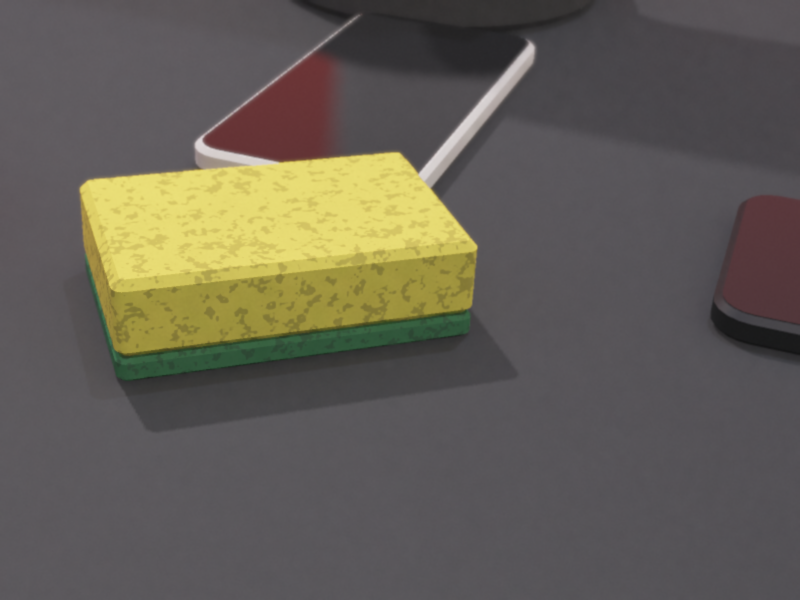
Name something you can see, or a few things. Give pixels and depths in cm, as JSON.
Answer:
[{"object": "phone", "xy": [375, 97], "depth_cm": 43.2}]

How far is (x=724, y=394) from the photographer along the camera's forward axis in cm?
30.6

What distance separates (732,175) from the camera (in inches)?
16.30

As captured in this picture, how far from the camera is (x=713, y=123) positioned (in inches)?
17.75

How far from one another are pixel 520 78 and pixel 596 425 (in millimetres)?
215

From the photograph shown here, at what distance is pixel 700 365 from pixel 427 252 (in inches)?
2.81

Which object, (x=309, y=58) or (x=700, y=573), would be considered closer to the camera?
(x=700, y=573)

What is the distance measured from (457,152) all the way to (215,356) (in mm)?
139

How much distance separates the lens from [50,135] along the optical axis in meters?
0.41

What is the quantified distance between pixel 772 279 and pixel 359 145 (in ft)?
0.42

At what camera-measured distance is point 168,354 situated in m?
0.30

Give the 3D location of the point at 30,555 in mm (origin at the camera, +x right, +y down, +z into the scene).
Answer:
(-69, 47, 246)

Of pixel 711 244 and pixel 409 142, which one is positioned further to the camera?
pixel 409 142

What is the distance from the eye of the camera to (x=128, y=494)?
263 mm

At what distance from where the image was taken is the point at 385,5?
1.677ft

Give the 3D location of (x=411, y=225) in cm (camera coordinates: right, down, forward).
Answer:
(0.3, -1.8, 31.5)

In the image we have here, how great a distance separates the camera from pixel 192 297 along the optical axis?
29.1cm

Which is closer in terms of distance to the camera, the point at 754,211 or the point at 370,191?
the point at 370,191
